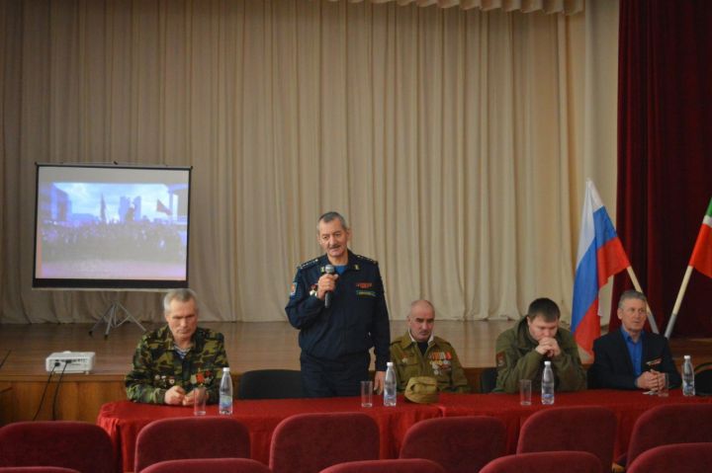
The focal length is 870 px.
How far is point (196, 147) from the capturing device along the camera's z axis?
385 inches

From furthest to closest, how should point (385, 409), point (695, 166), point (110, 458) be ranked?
point (695, 166), point (385, 409), point (110, 458)

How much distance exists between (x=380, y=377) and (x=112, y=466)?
1645 mm

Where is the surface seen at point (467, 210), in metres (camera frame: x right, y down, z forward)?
(1.33, -0.31, 10.40)

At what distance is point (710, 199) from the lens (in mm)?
8133

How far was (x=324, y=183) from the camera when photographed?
10.1 metres

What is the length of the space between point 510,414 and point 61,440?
1.94 meters

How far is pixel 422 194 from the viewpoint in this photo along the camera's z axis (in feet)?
33.9

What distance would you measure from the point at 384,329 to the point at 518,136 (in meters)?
6.19

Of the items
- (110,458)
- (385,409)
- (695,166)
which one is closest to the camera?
(110,458)

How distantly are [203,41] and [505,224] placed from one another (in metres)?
4.12

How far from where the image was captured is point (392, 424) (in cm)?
391

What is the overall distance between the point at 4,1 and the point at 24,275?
9.73 feet

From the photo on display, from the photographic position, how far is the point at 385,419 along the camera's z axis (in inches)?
153

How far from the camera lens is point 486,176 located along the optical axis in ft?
33.9

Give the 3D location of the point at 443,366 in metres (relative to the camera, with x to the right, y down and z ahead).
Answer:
(0.50, 0.75, 5.00)

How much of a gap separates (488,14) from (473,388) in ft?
18.7

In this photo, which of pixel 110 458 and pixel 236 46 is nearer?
pixel 110 458

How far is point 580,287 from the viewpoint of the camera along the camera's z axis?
22.5 ft

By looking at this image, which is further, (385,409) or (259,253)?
(259,253)

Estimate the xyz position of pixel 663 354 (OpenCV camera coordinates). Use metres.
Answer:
(1.77, 0.69, 5.02)

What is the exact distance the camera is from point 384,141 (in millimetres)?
10211
